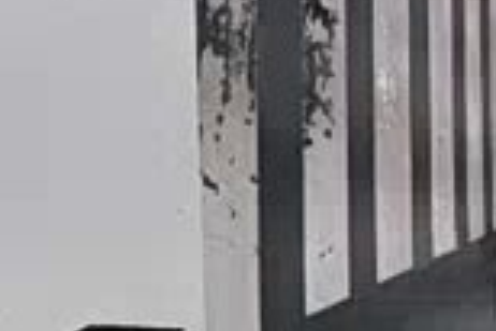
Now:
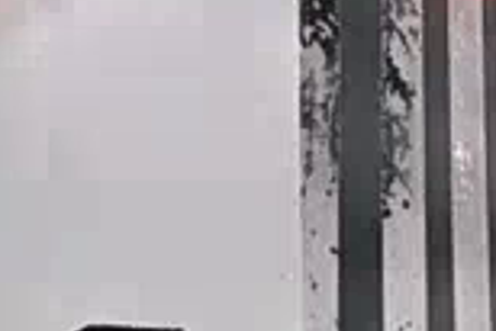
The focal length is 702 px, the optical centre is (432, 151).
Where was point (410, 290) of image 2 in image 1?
[332, 217]
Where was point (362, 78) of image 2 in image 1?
[281, 5]
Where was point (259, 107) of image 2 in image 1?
[151, 43]
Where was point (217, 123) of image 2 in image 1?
[106, 59]
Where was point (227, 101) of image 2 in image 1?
[116, 37]
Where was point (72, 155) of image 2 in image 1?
out of view
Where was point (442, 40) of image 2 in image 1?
out of view
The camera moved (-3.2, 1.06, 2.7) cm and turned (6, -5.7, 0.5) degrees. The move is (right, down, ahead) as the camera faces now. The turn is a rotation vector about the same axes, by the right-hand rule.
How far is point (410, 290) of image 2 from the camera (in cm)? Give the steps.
Match in image 1: (332, 217)
Lens distortion: small
Without the rotation = (332, 217) rotated by (-6, 5.7, -0.5) degrees = (402, 292)
Shift in x = 402 - 410 = -8 px, too small to triangulate
Depth ≈ 275.0 cm
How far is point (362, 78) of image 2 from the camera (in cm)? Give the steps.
Match in image 1: (281, 5)
Lens distortion: small
Without the rotation = (281, 5) rotated by (-6, 5.7, -0.5) degrees = (354, 83)
Shift in x = 354 - 362 = -8 px, too small to triangulate
Depth ≈ 246.5 cm
